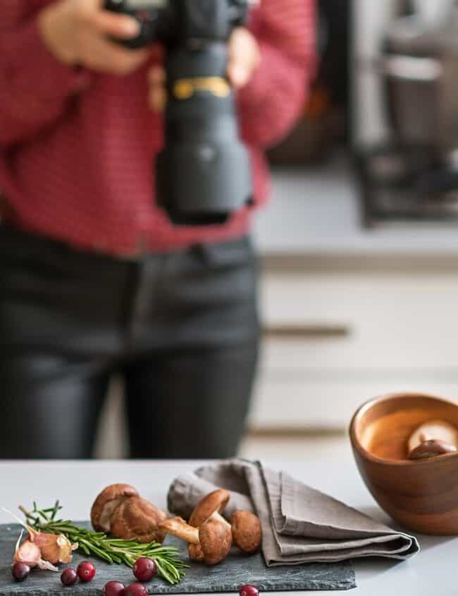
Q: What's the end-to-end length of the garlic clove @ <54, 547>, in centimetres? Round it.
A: Roughly 4 cm.
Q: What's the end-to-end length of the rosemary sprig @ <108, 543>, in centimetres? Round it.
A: Roughly 15 cm.
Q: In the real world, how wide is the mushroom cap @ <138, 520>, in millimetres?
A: Approximately 47 mm.
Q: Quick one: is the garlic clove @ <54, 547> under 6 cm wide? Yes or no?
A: yes
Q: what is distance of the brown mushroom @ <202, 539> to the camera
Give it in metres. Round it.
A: It's about 1.30 m away.
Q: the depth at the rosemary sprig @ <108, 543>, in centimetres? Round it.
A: I'd estimate 132 cm.
